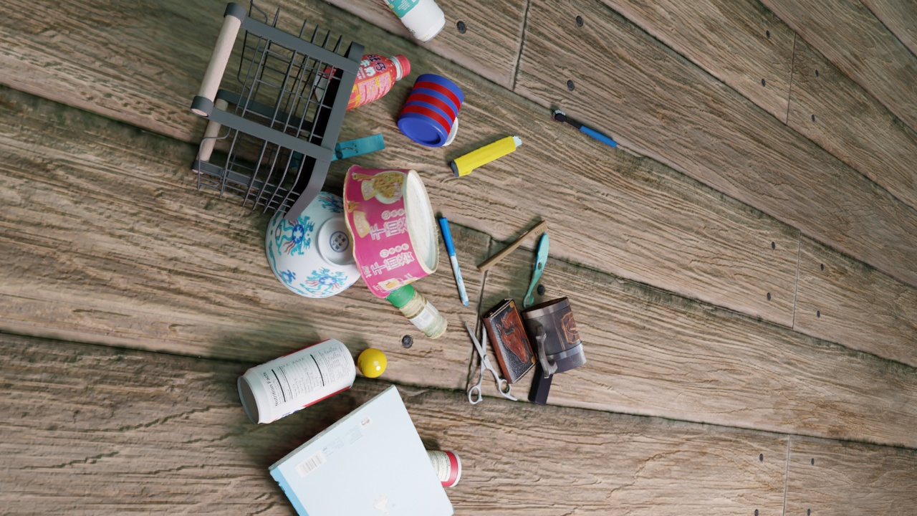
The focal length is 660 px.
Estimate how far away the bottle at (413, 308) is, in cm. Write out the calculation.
Edges: (396, 289), (442, 334)
Real size ~ 9.4 cm
Size in the image = sqrt((442 - 396)**2 + (334 - 289)**2) = 64 px
Depth = focal length * real size / size in the image = 660 * 9.4 / 64 = 96.9 cm
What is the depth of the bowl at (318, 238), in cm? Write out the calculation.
Edges: (319, 192), (343, 291)
Real size ~ 13.2 cm
Size in the image = sqrt((343 - 319)**2 + (291 - 192)**2) = 102 px
Depth = focal length * real size / size in the image = 660 * 13.2 / 102 = 85.4 cm
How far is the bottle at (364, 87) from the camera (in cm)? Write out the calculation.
Edges: (316, 96), (410, 64)
Real size ~ 13.7 cm
Size in the image = sqrt((410 - 316)**2 + (96 - 64)**2) = 99 px
Depth = focal length * real size / size in the image = 660 * 13.7 / 99 = 91.3 cm
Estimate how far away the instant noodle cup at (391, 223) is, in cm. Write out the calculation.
Edges: (354, 165), (384, 298)
Real size ~ 17.8 cm
Size in the image = sqrt((384 - 354)**2 + (298 - 165)**2) = 136 px
Depth = focal length * real size / size in the image = 660 * 17.8 / 136 = 86.4 cm
